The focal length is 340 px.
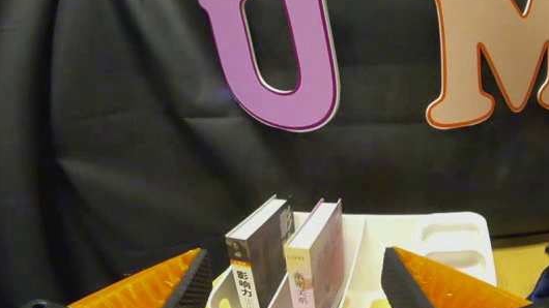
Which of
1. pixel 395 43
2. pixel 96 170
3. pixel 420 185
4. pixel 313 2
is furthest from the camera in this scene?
pixel 96 170

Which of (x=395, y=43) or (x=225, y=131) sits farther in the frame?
(x=225, y=131)

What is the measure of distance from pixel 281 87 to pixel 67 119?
17.37 inches

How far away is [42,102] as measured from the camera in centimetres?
53.2

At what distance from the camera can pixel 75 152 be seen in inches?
23.39

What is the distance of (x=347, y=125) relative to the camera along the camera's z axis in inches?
20.22

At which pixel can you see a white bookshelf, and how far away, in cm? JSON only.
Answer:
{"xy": [450, 241], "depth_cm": 38.4}

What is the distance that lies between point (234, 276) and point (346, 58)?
0.383 m

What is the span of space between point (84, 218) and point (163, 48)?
44.6cm

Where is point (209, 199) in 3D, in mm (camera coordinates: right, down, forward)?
(-142, 117, 710)

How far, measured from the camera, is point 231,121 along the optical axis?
1.994 ft

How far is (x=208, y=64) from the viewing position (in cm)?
57.9

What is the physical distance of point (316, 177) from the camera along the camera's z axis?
23.02 inches

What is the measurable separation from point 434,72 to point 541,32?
197 mm

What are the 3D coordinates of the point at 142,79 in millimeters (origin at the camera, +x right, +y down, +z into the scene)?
(-269, -163, 610)

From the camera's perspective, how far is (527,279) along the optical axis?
423mm

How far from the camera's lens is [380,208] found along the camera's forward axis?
56.7 centimetres

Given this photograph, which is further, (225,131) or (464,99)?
(225,131)
